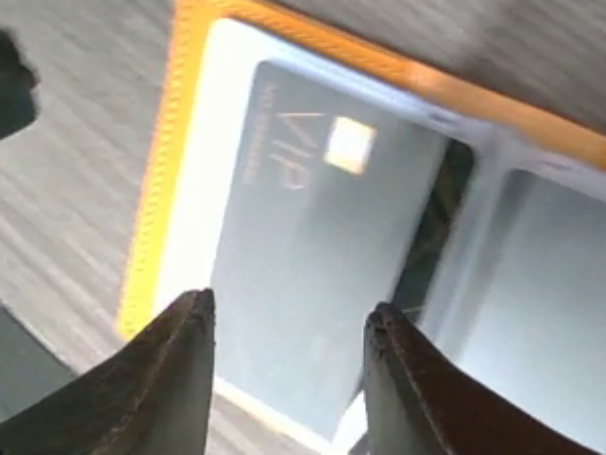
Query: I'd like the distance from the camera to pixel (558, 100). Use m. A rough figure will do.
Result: It's roughly 0.15 m from the lens.
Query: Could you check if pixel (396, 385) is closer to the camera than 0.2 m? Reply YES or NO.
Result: YES
